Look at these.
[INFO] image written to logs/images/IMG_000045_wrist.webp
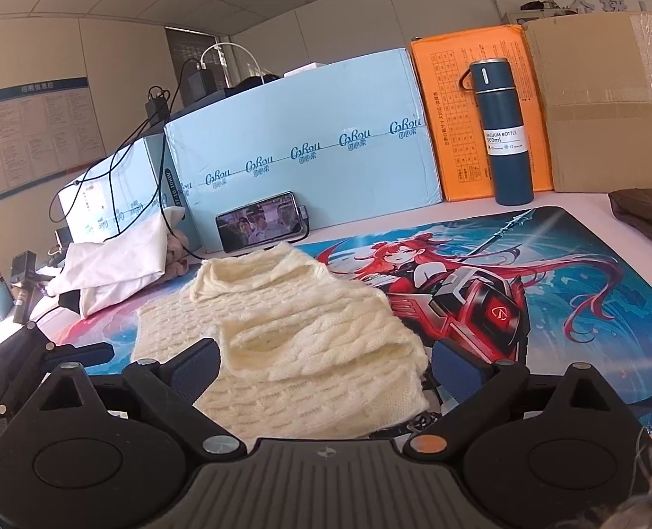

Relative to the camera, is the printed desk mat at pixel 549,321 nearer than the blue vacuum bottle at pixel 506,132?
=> yes
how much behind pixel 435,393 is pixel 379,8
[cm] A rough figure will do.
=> approximately 312 centimeters
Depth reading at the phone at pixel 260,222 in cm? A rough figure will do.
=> approximately 63 centimeters
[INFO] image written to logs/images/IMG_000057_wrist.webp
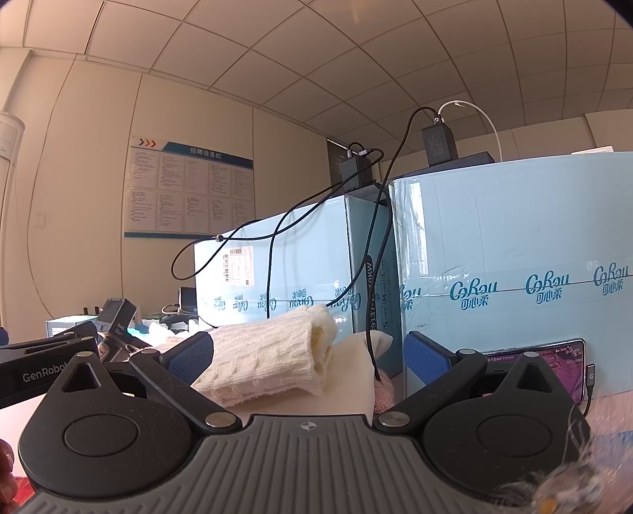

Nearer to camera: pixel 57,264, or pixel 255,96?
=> pixel 57,264
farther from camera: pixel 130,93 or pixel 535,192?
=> pixel 130,93
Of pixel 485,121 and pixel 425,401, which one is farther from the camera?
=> pixel 485,121
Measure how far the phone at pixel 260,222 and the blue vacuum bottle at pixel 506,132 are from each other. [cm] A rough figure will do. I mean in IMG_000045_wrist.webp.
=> approximately 44 centimeters
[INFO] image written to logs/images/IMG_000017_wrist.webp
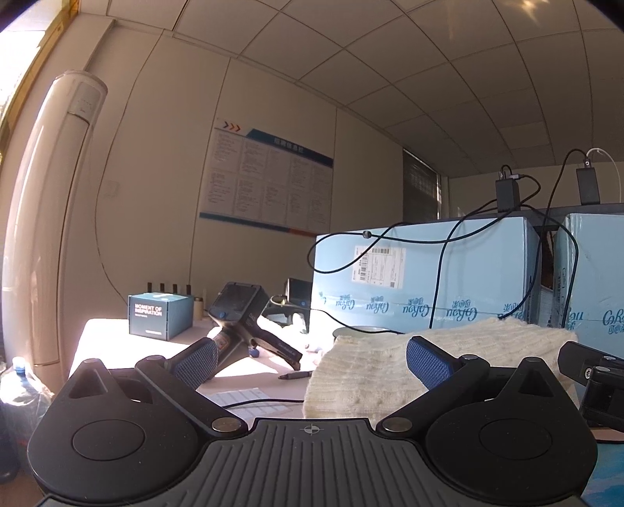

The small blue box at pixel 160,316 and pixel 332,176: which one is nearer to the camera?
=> the small blue box at pixel 160,316
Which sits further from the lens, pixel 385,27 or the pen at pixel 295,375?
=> pixel 385,27
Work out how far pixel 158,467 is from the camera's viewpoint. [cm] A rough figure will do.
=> approximately 4 centimeters
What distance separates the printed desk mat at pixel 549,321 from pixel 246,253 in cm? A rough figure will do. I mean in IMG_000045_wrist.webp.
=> approximately 52 centimeters
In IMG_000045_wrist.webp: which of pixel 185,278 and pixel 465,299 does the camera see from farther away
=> pixel 185,278
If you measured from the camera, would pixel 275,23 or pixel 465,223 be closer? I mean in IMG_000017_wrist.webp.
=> pixel 465,223
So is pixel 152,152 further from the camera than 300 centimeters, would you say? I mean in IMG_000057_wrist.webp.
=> no
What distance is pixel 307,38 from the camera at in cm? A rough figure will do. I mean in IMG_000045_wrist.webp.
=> approximately 371 centimeters
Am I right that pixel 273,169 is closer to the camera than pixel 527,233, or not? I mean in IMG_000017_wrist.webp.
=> no
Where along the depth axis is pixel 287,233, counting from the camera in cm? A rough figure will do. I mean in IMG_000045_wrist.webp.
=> approximately 63 centimeters
